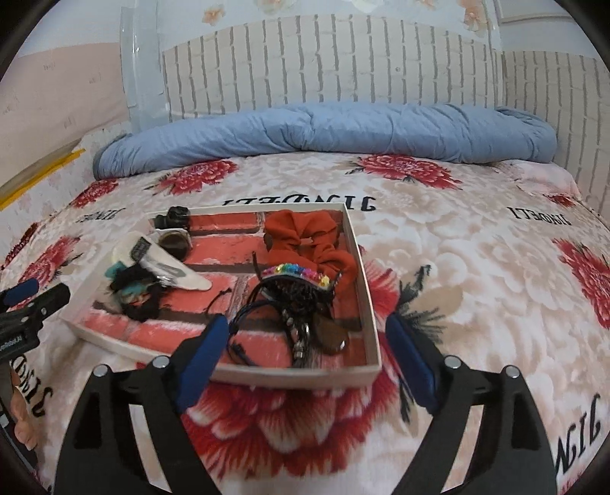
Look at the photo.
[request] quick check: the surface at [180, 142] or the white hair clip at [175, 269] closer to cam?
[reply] The white hair clip at [175, 269]
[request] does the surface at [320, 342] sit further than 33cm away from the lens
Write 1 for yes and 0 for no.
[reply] 0
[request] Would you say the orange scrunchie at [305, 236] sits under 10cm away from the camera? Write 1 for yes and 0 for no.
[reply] 0
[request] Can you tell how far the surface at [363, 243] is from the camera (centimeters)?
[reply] About 29.8cm
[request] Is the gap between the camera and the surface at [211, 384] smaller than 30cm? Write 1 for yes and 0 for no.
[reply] 1
